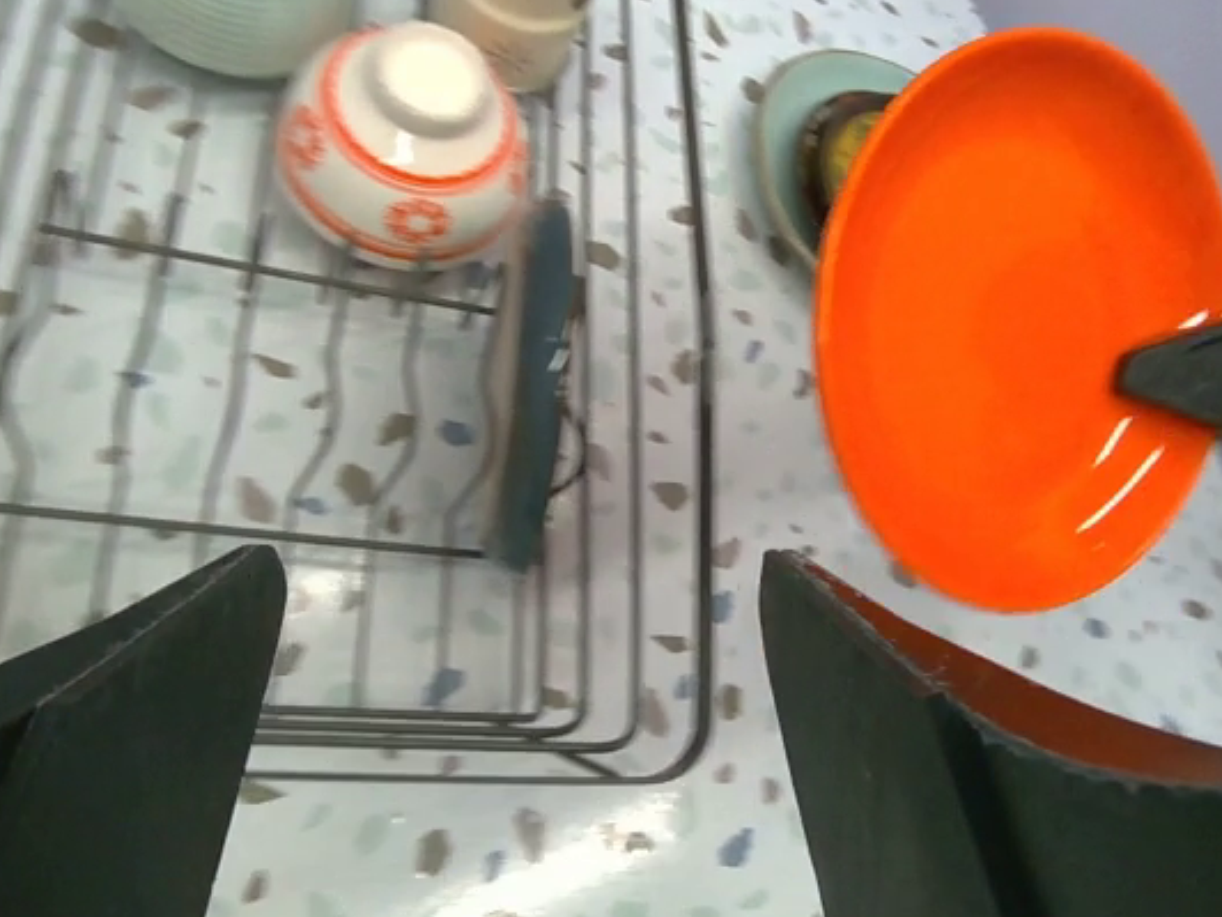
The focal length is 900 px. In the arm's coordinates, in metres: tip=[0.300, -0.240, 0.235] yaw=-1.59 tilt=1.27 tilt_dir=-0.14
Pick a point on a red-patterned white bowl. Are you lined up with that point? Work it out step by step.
Red-patterned white bowl: at (403, 141)
Spot straight below the gripper: (331, 704)
Offset right in the image ≈ -0.003 m
Offset up in the image ≈ 0.204 m
Image right, in the arm's axes = (cos(yaw), sin(yaw)) = (cos(-1.59), sin(-1.59)) = (-0.019, -1.000)
Image up, in the arm's axes = (-sin(yaw), cos(yaw)) = (1.000, -0.019)
Move = offset right * image right + offset up * image up = -0.003 * (-0.019, -1.000) + 0.204 * (1.000, -0.019) = (0.204, -0.001) m
New position = tip + move = (0.300, -0.240) + (0.204, -0.001) = (0.504, -0.241) m
Distance to move = sqrt(0.204^2 + (-0.001)^2) = 0.204 m
Lined up (within 0.02 m)? 0.204 >= 0.02, so no
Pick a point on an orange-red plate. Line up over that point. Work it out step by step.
Orange-red plate: at (1025, 228)
Spot straight below the gripper: (331, 704)
Offset right in the image ≈ 0.147 m
Offset up in the image ≈ 0.110 m
Image right, in the arm's axes = (cos(yaw), sin(yaw)) = (cos(-1.59), sin(-1.59)) = (-0.019, -1.000)
Image up, in the arm's axes = (-sin(yaw), cos(yaw)) = (1.000, -0.019)
Move = offset right * image right + offset up * image up = 0.147 * (-0.019, -1.000) + 0.110 * (1.000, -0.019) = (0.107, -0.149) m
New position = tip + move = (0.300, -0.240) + (0.107, -0.149) = (0.407, -0.389) m
Distance to move = sqrt(0.107^2 + (-0.149)^2) = 0.183 m
Lined up to begin with (within 0.02 m)? 0.183 >= 0.02, so no
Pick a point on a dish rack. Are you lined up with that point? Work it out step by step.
Dish rack: at (102, 373)
Spot straight below the gripper: (331, 704)
Offset right in the image ≈ -0.100 m
Offset up in the image ≈ 0.120 m
Image right, in the arm's axes = (cos(yaw), sin(yaw)) = (cos(-1.59), sin(-1.59)) = (-0.019, -1.000)
Image up, in the arm's axes = (-sin(yaw), cos(yaw)) = (1.000, -0.019)
Move = offset right * image right + offset up * image up = -0.100 * (-0.019, -1.000) + 0.120 * (1.000, -0.019) = (0.122, 0.098) m
New position = tip + move = (0.300, -0.240) + (0.122, 0.098) = (0.422, -0.142) m
Distance to move = sqrt(0.122^2 + 0.098^2) = 0.156 m
Lined up (within 0.02 m)? 0.156 >= 0.02, so no
